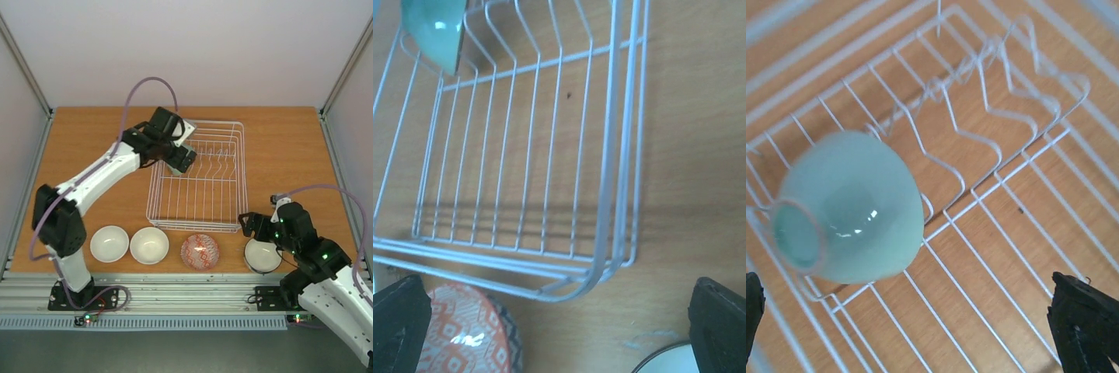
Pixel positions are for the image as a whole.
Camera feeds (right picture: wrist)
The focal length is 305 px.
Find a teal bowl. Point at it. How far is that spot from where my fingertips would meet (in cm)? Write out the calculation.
Where the fingertips would meet: at (903, 292), depth ≈ 9.5 cm
Teal bowl: at (845, 218), depth ≈ 18.7 cm
Forward = object depth - fingertip depth = 18.7 - 9.5 = 9.2 cm
Right of the fingertips ≈ -3.5 cm
Down from the fingertips ≈ -1.3 cm
Straight-line distance = √(forward² + right² + down²) = √(9.2² + (-3.5)² + (-1.3)²) = 9.9 cm
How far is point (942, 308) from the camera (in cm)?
27.0
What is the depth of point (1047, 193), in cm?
28.8
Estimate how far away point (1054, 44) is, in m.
0.32
